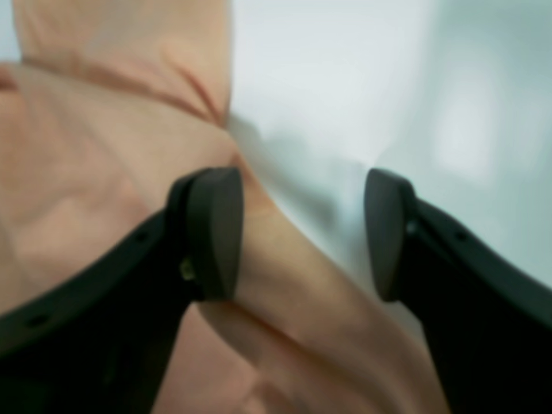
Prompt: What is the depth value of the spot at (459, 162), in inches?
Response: 4.3 in

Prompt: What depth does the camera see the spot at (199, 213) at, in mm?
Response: 83 mm

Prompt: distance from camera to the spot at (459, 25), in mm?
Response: 113 mm

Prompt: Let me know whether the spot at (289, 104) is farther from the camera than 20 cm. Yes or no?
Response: No

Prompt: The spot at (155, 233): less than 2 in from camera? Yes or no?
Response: No

